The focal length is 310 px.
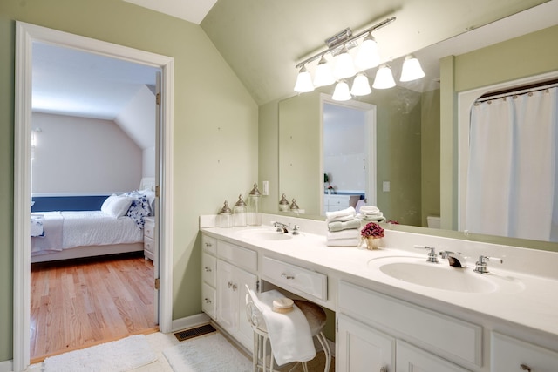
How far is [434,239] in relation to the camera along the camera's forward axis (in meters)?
1.53

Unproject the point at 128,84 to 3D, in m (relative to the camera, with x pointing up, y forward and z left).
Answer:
(1.44, 4.41, 2.14)

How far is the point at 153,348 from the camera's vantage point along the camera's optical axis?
84.8 inches

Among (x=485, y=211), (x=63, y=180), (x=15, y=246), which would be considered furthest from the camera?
(x=63, y=180)

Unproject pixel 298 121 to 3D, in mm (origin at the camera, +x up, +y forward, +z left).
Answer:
(519, 2500, -158)

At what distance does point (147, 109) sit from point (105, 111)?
1635 millimetres

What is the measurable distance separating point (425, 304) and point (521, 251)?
0.56 m

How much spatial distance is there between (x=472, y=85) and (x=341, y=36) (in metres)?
0.79

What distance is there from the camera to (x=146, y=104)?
4930mm

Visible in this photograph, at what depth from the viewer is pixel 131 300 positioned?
10.3 feet

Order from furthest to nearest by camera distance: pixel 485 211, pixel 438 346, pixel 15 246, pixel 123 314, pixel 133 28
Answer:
pixel 123 314, pixel 133 28, pixel 15 246, pixel 485 211, pixel 438 346

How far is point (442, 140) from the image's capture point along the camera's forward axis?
1552 mm

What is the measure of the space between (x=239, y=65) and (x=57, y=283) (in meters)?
3.28

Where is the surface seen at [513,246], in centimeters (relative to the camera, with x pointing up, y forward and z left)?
(-25, 126, -96)

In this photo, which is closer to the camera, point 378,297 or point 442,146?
point 378,297

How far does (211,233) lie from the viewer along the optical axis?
7.75 feet

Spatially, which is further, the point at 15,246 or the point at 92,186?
the point at 92,186

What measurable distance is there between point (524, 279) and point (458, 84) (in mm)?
902

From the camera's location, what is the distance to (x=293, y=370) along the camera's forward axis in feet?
6.10

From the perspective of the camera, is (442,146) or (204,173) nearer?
(442,146)

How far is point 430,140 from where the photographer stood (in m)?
1.61

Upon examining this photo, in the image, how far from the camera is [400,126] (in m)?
1.79

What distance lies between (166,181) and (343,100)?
4.69ft
